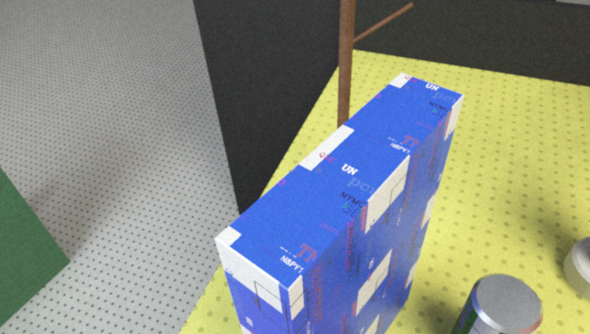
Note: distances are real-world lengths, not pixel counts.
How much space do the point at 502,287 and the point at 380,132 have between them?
23.7cm

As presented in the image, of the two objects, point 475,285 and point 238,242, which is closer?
point 238,242

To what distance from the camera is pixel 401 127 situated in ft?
1.00

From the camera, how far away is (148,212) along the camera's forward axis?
1762 mm

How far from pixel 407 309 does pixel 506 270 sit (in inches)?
5.94

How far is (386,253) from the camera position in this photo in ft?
1.15

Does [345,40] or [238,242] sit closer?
[238,242]

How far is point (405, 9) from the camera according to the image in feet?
1.74

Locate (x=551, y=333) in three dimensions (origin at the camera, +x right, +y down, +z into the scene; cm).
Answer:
(30.7, 19.9, 51.2)

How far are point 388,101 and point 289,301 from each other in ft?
0.57

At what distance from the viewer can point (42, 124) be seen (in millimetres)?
2218

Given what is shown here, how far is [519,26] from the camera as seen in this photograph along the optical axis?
83.6cm

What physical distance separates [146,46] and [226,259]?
276.4cm

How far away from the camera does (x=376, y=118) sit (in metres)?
0.31

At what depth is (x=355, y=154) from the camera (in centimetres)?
28.7

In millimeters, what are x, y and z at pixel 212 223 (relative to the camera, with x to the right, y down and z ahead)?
(-324, 220, 1709)
